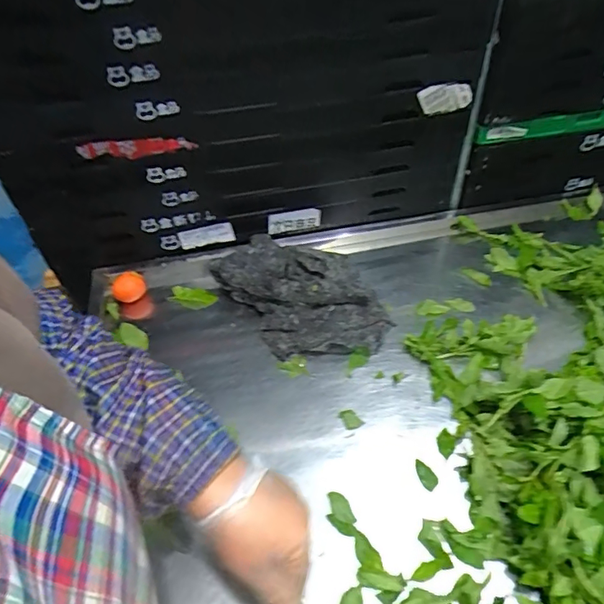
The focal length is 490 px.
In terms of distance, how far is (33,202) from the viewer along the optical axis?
24.58 inches

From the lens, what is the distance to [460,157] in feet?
2.357

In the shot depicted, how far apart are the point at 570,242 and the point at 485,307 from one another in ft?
0.665

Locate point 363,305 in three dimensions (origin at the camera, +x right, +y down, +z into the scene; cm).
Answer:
(8.0, 0.4, 64.1)

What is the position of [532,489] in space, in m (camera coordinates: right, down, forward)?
(0.211, 0.172, 0.448)

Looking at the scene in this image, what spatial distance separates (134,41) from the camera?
52.6 centimetres

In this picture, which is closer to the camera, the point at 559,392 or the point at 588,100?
the point at 559,392

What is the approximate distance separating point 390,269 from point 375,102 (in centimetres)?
23.9

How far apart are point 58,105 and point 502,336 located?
58.7 centimetres

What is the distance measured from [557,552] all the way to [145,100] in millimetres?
607

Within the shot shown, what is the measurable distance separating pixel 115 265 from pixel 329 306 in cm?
32.0

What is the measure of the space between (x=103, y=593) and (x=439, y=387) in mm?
427

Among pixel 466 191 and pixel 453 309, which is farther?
pixel 466 191

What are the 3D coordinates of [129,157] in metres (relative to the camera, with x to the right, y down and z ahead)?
(-0.215, -0.180, 0.611)

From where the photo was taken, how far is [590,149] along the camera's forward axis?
74.4 centimetres

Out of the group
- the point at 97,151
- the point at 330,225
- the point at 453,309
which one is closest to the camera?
the point at 97,151

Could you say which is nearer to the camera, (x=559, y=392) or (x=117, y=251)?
(x=559, y=392)

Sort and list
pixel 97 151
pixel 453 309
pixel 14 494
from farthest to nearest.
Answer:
pixel 453 309 → pixel 97 151 → pixel 14 494

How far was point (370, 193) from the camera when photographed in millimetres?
724

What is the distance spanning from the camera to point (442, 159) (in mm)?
712

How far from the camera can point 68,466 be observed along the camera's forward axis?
9.62 inches

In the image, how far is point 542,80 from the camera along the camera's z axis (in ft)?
2.081

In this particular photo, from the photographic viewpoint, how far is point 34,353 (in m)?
0.259
